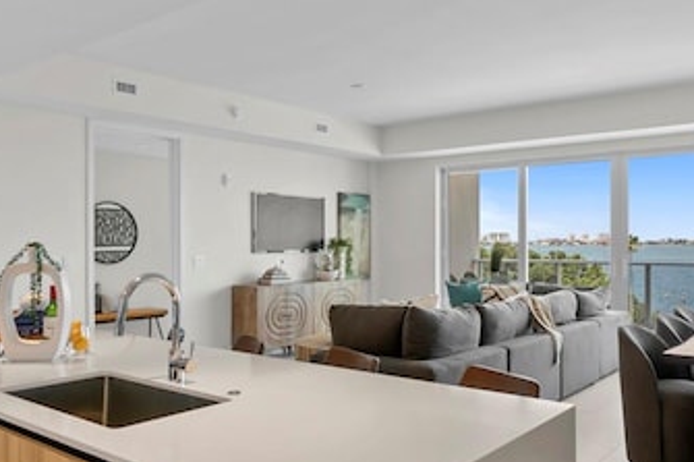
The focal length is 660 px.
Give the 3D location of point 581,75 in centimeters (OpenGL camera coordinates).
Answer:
(200, 132, -557)

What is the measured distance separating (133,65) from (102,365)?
11.8ft

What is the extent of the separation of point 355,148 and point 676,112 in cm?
351

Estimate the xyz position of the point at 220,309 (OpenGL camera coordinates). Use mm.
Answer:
(-1306, -822, -7010)

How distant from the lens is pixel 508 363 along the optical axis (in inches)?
168

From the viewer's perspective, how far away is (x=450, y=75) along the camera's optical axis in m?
5.65

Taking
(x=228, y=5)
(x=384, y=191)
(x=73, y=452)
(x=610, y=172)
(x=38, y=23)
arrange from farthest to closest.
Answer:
(x=384, y=191) > (x=610, y=172) > (x=228, y=5) > (x=38, y=23) > (x=73, y=452)

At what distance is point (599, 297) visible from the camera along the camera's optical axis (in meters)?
6.60

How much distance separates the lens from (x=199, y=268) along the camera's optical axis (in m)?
6.80

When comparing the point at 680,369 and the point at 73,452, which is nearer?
the point at 73,452

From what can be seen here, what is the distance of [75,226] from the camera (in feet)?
18.5

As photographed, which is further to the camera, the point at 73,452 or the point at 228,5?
the point at 228,5

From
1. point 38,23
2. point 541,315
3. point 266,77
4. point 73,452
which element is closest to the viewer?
point 73,452

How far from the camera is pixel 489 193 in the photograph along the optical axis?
8.14m

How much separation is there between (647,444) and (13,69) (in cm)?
428

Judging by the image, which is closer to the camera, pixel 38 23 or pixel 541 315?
pixel 38 23

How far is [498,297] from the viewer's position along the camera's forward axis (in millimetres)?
5883

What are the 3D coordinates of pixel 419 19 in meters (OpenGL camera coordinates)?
(0.47, 1.36, -4.26)

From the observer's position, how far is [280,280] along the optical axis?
7221 millimetres

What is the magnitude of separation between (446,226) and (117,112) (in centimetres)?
434

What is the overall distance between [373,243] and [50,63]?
478cm

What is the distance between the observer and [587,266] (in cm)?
715

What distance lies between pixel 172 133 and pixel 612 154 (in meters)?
4.53
